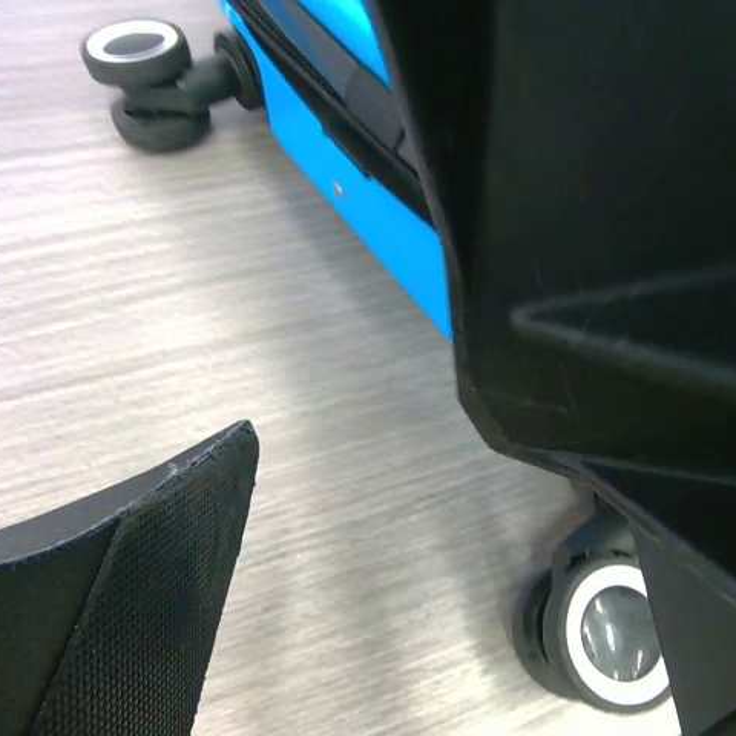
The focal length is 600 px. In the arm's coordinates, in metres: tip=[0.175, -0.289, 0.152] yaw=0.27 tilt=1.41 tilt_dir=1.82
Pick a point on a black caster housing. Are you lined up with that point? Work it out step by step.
Black caster housing: at (141, 57)
Where the gripper would land, going straight down: (405, 566)
Offset right in the image ≈ -0.147 m
Offset up in the image ≈ 0.230 m
Image right, in the arm's axes = (cos(yaw), sin(yaw)) = (cos(0.27), sin(0.27)) = (0.964, 0.267)
Image up, in the arm's axes = (-sin(yaw), cos(yaw)) = (-0.267, 0.964)
Move = offset right × image right + offset up × image up = -0.147 × (0.964, 0.267) + 0.230 × (-0.267, 0.964) = (-0.203, 0.182) m
New position = tip + move = (0.175, -0.289) + (-0.203, 0.182) = (-0.028, -0.107) m
Length of the move = √((-0.203)² + 0.182²) = 0.273 m
Lined up (within 0.02 m)? 0.273 ≥ 0.02, so no
